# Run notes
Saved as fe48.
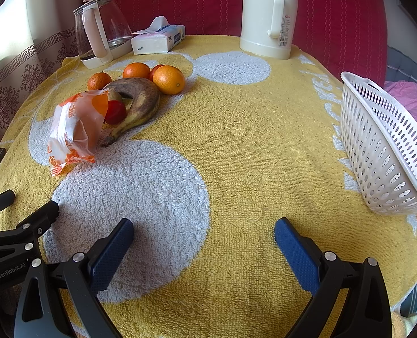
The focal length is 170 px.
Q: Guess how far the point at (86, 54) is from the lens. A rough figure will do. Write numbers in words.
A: Two hundred eighty millimetres.
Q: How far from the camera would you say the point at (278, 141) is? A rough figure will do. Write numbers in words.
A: One hundred fifty-six millimetres.
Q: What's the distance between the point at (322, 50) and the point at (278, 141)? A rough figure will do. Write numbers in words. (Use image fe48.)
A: Eight hundred twenty millimetres.
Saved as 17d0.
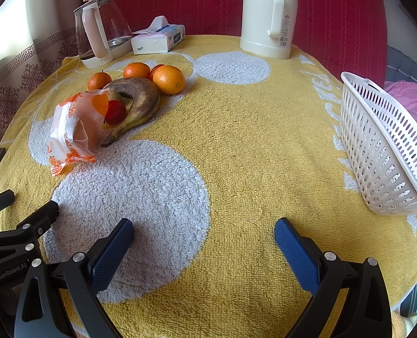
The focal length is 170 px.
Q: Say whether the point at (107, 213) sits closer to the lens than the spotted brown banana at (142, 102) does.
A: Yep.
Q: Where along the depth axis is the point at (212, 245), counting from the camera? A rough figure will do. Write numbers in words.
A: One hundred three millimetres.
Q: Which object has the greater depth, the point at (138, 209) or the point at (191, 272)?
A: The point at (138, 209).
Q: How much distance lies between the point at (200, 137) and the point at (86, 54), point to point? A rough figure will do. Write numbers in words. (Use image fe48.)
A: Four hundred six millimetres.
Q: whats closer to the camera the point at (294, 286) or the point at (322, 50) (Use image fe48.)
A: The point at (294, 286).
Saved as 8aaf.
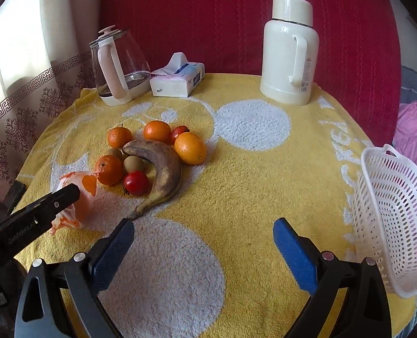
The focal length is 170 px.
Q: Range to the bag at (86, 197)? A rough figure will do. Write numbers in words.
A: One hundred fifty-one millimetres.
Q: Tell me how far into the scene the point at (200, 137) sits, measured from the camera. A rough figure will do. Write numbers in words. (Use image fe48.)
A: One hundred fifty-seven millimetres.
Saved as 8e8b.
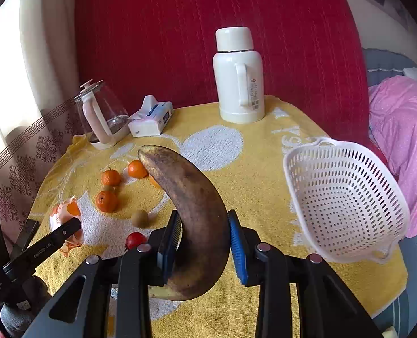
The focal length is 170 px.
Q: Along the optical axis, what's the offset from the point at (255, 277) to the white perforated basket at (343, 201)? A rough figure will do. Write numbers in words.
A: One hundred forty millimetres.
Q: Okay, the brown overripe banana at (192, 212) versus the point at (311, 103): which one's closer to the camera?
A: The brown overripe banana at (192, 212).
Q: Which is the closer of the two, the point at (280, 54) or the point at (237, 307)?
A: The point at (237, 307).
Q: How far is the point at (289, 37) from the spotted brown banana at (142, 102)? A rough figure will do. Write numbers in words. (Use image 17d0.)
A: Three hundred fifty-four millimetres.
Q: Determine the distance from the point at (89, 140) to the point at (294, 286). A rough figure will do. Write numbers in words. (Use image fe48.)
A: Two hundred millimetres.
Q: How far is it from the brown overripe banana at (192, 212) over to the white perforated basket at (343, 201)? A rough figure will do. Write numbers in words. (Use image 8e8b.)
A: Two hundred forty-one millimetres.
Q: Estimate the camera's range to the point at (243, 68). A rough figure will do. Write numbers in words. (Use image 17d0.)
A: Two hundred forty-seven millimetres.
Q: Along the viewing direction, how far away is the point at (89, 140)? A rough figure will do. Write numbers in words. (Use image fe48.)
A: One hundred thirty-two millimetres.
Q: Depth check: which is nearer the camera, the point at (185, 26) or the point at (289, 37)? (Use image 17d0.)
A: The point at (289, 37).
